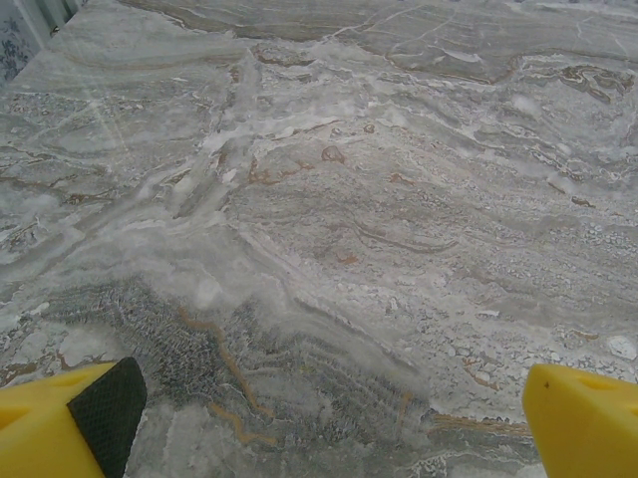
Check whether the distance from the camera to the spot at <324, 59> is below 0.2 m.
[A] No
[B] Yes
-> A
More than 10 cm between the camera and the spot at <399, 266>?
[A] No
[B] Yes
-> B
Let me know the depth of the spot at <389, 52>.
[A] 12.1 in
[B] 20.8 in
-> A
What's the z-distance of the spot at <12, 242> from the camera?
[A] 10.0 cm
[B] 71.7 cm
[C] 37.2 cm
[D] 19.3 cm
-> D
